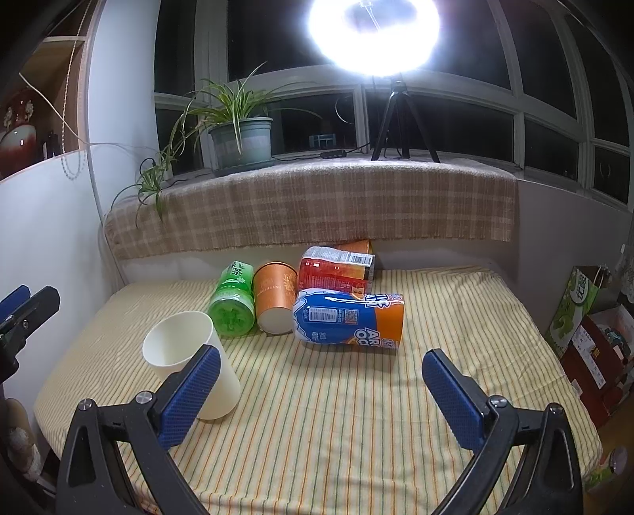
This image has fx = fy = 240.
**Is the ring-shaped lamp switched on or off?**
It is switched on.

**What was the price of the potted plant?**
The photo cannot tell.

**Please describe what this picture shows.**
Two gripper jaws with blue pads face a striped cloth holding a white cup and several colourful containers, with a potted plant and a bright ring light on a window ledge behind.

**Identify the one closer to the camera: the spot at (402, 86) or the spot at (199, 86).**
spot at (402, 86)

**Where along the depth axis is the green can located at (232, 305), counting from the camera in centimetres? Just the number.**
28.5

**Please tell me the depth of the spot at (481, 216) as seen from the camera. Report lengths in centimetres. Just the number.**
33.4

